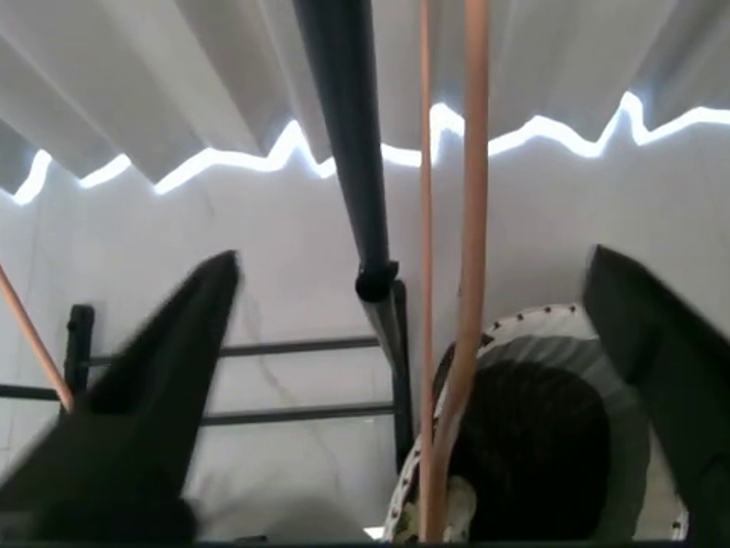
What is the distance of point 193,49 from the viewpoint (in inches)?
32.81

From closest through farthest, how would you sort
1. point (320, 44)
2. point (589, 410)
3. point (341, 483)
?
1. point (320, 44)
2. point (589, 410)
3. point (341, 483)

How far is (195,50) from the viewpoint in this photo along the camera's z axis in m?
0.837

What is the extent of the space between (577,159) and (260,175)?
75.3cm

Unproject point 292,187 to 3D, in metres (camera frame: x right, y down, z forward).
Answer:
(-0.170, -0.204, 1.176)

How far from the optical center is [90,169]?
1183 mm

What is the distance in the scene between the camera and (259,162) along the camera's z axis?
46.53 inches

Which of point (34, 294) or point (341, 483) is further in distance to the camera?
point (34, 294)

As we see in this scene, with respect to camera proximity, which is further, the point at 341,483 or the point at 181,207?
the point at 181,207

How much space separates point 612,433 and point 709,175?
2.274 feet

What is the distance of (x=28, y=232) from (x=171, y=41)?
0.686 m

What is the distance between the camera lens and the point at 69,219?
1198 millimetres

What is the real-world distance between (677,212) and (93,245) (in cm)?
137.0

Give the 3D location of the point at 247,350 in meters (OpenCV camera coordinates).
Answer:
(-0.257, 0.169, 1.083)

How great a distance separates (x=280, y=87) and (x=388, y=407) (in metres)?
0.689

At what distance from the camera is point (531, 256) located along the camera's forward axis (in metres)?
1.097

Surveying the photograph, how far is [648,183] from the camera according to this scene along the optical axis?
111.9 centimetres

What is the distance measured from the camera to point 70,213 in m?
1.200

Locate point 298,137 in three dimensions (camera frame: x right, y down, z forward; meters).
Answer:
(-0.155, -0.322, 1.165)

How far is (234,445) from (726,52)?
4.148ft

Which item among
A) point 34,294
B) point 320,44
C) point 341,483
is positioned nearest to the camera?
point 320,44

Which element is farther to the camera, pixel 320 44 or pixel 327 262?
pixel 327 262

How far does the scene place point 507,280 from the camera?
1.090m
